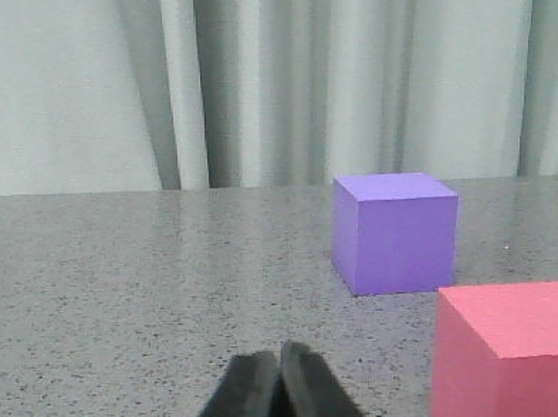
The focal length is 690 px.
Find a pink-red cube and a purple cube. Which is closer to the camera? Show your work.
Pink-red cube: pixel (550, 379), depth ≈ 22.7 cm
Purple cube: pixel (395, 220), depth ≈ 40.1 cm
Depths: 22.7 < 40.1
Closer to the camera: pink-red cube
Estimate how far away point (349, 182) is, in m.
0.437
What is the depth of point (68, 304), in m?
0.407
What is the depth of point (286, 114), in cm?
67.3
